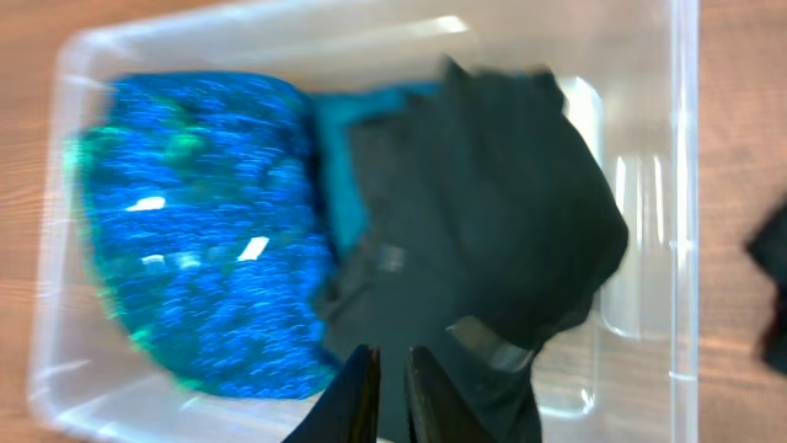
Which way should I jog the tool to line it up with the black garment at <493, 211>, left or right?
right

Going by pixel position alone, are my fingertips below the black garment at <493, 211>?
yes

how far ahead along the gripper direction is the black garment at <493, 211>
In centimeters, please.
10.2

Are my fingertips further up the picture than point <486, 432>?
yes

